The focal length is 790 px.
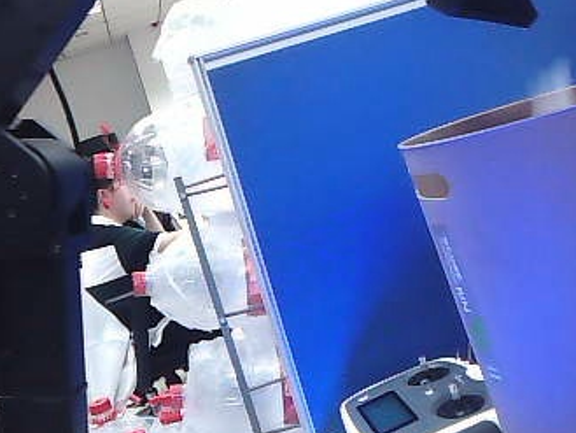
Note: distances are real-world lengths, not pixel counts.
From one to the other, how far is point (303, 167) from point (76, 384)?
449mm

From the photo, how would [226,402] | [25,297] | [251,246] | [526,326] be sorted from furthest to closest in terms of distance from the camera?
[226,402] → [251,246] → [526,326] → [25,297]

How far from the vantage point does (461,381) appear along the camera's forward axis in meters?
0.788

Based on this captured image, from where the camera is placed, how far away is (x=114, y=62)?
5521 mm

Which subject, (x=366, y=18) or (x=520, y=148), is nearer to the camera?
(x=520, y=148)

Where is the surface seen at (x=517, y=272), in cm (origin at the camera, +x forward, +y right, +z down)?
(51.4, 14.6, 3.6)

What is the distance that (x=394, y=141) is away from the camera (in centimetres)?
89.3

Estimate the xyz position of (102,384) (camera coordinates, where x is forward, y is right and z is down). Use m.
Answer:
(2.670, -0.630, 0.571)

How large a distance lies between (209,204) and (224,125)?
1.001m

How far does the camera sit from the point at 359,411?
817mm

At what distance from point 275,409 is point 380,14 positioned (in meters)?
1.213

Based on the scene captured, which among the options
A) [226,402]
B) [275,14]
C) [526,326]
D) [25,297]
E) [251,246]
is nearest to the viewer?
[25,297]

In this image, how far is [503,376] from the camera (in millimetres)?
559

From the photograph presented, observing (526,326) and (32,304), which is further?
(526,326)

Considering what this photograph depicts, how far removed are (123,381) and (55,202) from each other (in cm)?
234.8

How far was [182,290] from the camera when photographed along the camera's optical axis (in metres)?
1.887

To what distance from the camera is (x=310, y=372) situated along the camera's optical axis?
2.908 ft

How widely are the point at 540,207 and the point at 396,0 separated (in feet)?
1.491

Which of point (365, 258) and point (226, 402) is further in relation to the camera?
point (226, 402)

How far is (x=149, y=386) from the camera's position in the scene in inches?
105.22

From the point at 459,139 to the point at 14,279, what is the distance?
0.934 feet

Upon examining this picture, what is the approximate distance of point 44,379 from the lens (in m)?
0.470

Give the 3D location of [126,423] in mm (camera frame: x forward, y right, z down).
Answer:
(2112, -432, 554)
